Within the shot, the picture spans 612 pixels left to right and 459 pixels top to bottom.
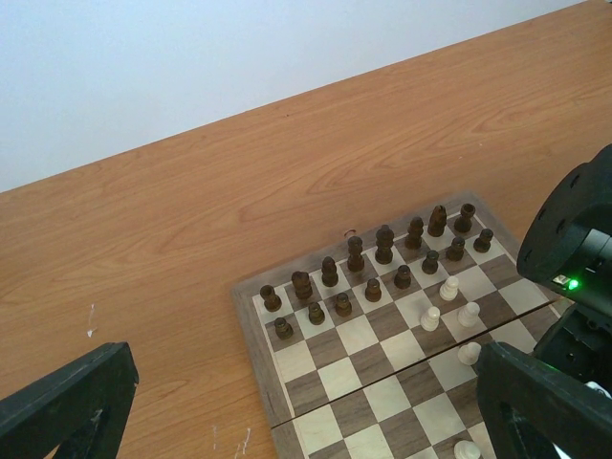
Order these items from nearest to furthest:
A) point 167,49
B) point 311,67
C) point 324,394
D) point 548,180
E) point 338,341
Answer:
point 324,394 < point 338,341 < point 548,180 < point 167,49 < point 311,67

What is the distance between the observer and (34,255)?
0.479 m

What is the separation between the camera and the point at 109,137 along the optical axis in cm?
54.5

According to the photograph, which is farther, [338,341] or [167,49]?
[167,49]

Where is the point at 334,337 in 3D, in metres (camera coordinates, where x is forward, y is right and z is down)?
(0.344, 0.029, 0.097)

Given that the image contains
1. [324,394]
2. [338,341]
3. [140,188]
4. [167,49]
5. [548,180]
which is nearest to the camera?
[324,394]

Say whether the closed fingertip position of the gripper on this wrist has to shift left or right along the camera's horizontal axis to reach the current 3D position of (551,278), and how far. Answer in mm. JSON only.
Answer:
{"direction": "right", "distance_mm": 107}

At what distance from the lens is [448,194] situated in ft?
1.460

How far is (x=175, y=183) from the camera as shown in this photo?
51.7cm

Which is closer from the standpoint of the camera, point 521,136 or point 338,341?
point 338,341

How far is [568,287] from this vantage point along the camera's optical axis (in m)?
0.159

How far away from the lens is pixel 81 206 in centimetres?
51.7

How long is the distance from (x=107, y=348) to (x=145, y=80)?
0.501 metres

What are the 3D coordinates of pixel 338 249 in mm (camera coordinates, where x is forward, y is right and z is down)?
(398, 38, 19)

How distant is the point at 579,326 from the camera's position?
8.86 inches

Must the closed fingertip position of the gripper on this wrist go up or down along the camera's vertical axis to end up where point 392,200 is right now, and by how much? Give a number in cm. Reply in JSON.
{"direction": "up", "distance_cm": 7.2}

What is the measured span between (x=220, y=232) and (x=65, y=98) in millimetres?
275

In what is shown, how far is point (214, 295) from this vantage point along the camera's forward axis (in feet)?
1.353

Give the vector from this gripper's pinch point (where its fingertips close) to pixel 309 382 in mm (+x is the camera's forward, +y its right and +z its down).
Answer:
(229, 5, 97)

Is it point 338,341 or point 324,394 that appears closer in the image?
point 324,394

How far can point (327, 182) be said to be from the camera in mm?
480

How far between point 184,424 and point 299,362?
123 mm

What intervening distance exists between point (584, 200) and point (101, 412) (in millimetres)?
175

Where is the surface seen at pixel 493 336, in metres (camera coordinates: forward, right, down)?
(0.325, 0.167, 0.092)

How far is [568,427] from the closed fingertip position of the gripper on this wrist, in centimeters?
5.5

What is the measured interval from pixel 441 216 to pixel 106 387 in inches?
13.24

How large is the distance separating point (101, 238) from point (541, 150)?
569 millimetres
